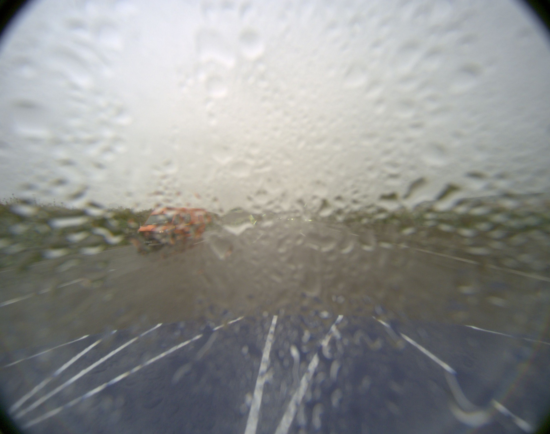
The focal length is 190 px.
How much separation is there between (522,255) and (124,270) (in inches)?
486

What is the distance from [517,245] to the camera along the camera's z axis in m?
5.56

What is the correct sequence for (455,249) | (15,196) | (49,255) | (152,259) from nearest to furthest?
1. (455,249)
2. (152,259)
3. (49,255)
4. (15,196)

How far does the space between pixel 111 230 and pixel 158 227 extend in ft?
30.9

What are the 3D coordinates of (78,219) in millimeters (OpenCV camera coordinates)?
(-16372, 33, 15979)

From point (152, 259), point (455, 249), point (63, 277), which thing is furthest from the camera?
point (152, 259)

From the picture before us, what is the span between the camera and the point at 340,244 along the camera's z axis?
1092 cm

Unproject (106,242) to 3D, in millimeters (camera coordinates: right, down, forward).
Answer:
(-11381, 1580, 12971)

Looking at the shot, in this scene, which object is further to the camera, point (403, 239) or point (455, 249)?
point (403, 239)

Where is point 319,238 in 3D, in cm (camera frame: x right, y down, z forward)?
(317, 139, 1396)

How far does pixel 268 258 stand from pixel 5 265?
1319 cm

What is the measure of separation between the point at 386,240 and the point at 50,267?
54.2 feet

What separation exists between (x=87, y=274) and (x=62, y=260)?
5.60 meters

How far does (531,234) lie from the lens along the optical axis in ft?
18.3

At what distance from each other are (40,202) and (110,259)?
12.6m

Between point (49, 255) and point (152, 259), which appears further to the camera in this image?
point (49, 255)

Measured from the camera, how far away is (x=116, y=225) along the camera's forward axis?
1917 cm

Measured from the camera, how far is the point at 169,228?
12320 millimetres

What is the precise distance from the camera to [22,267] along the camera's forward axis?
8.70 m

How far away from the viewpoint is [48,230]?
43.7 feet

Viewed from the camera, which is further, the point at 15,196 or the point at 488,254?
the point at 15,196

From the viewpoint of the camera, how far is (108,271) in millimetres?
6734

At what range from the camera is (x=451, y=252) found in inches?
293
